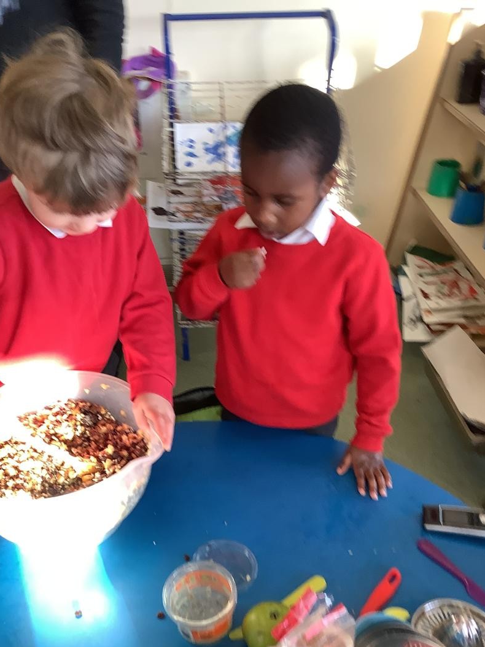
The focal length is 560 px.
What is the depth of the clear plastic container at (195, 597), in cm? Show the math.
Endpoints: (199, 561), (199, 645)
Actual span ≈ 10.9 cm
Span in the image = 645 − 561 = 84 px
Depth = focal length × actual span / span in the image = 560 × 10.9 / 84 = 72.7 cm
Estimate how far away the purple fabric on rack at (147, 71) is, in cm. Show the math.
Endpoints: (124, 75), (162, 52)
Actual span ≈ 16.7 cm
Span in the image = √((162 − 124)² + (75 − 52)²) = 44 px
Depth = focal length × actual span / span in the image = 560 × 16.7 / 44 = 212.5 cm
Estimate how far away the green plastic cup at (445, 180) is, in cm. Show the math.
Endpoints: (444, 158), (444, 198)
Actual span ≈ 17.0 cm
Span in the image = 198 − 158 = 40 px
Depth = focal length × actual span / span in the image = 560 × 17.0 / 40 = 238.0 cm
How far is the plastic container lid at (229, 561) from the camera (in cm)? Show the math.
Endpoints: (201, 545), (254, 580)
Actual span ≈ 9.0 cm
Span in the image = √((254 − 201)² + (580 − 545)²) = 64 px
Depth = focal length × actual span / span in the image = 560 × 9.0 / 64 = 78.8 cm
